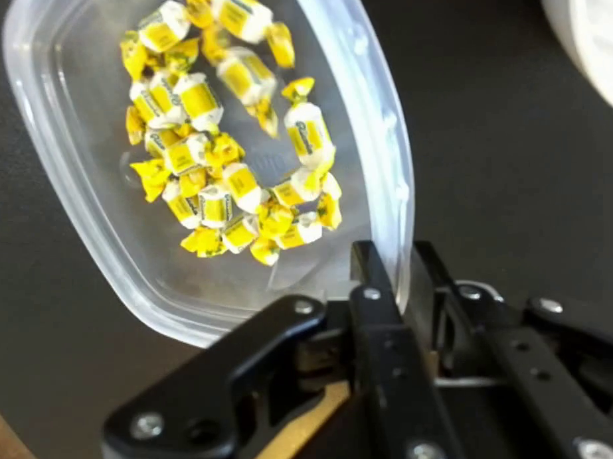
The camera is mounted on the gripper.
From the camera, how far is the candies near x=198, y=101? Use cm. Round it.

21cm

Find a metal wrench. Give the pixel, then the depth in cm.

not in this picture

